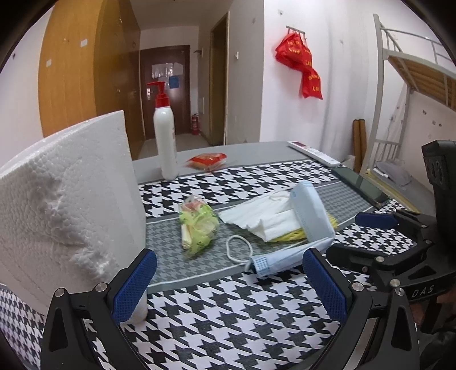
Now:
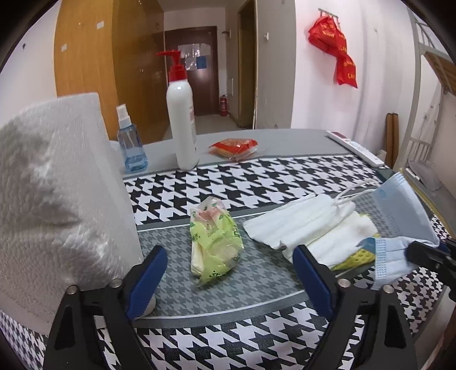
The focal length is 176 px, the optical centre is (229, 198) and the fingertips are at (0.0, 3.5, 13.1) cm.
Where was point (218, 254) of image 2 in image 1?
[202, 228]
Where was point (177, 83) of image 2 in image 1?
[162, 109]
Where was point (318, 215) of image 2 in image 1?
[276, 205]
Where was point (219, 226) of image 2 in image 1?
[200, 212]
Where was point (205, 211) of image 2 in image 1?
[189, 203]
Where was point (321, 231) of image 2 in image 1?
[278, 214]
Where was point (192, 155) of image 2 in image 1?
[174, 168]
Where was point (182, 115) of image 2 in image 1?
[166, 135]
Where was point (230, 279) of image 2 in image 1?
[212, 251]
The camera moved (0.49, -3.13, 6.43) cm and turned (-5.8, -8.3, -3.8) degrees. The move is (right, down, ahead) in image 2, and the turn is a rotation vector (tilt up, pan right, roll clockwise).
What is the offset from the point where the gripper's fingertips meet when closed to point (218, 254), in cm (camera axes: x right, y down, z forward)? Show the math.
Match in image 1: (202, 228)
Lens distortion: small
With the camera's turn undone = (202, 228) rotated by (5.8, 8.3, 3.8) degrees = (227, 209)
Disparity in y = 209 - 254 = -45 px
Pixels from centre = 209 - 198 = 11 px
Depth = (focal length * move down - pixels from centre * move ahead) / disparity = (176 * (-3.13) - 11 * 6.43) / (-45) = (-550.88 - 70.73) / (-45) = -621.61 / (-45) = 13.8 cm
Right of the camera: about -0.9 cm
Down from the camera: about 4.6 cm
From the fingertips = (right, down, depth) - fingertips = (-0.9, 4.6, 13.8) - (0.0, 3.5, 13.1) = (-0.9, 1.1, 0.7) cm
Between the fingers? maybe
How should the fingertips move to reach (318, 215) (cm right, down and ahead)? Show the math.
Match in image 1: (276, 205)
Lens distortion: too large to triangulate
Depth: about 16.7 cm
Right of the camera: about 9.4 cm
Down from the camera: about 1.9 cm
From the fingertips = (right, down, depth) - fingertips = (9.4, 1.9, 16.7) - (0.0, 3.5, 13.1) = (9.4, -1.6, 3.6) cm
Between the fingers? no
